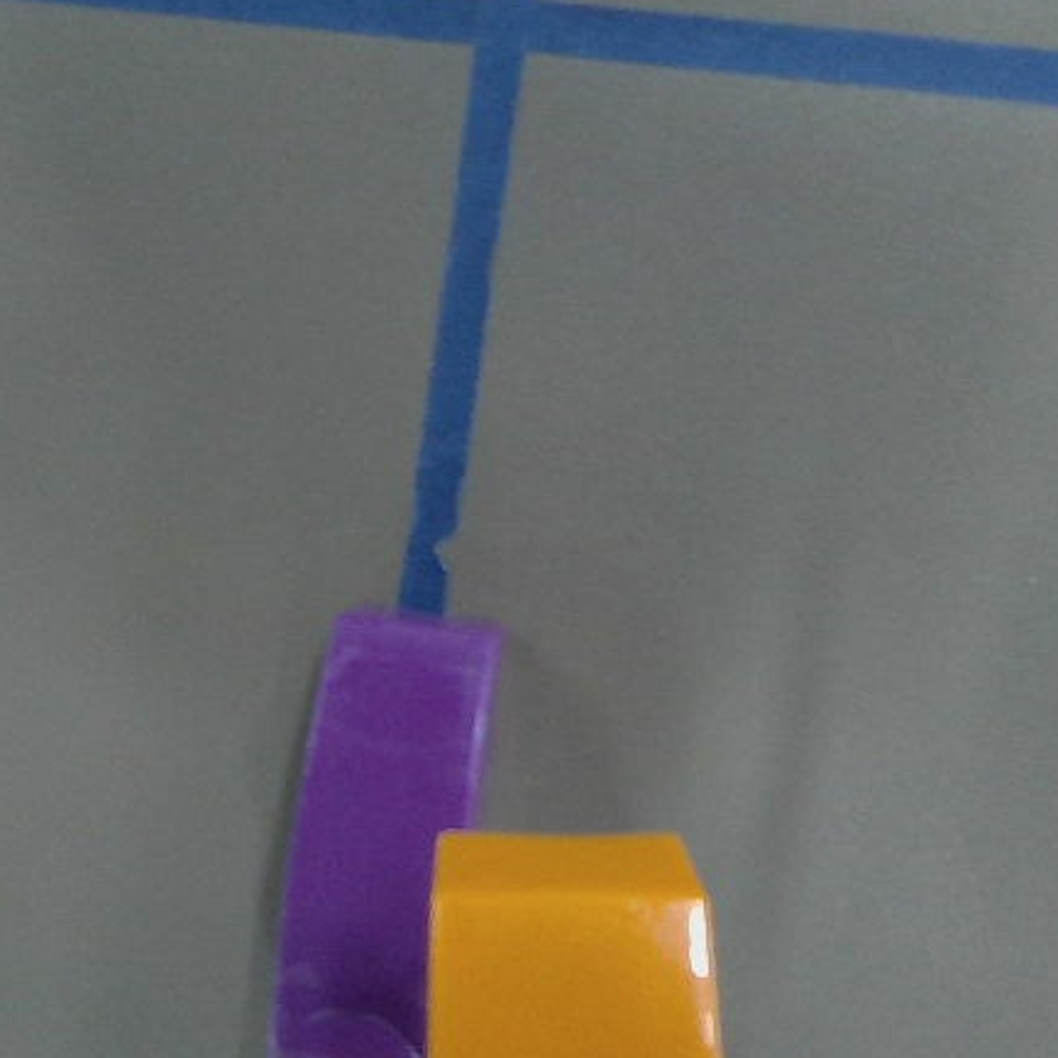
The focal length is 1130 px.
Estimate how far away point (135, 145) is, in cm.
23.2
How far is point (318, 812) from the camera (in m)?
0.204
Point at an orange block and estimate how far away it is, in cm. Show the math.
Position in the image: (572, 959)
Edges: (431, 987), (717, 987)
Size in the image = 717 − 431 = 286 px
True size ≈ 3.1 cm
Distance from the camera = focal length × true size ÷ size in the image = 1130 × 3.1 ÷ 286 = 12.2 cm
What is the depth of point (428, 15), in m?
0.224
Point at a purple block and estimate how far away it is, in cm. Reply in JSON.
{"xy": [399, 731], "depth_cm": 20.2}
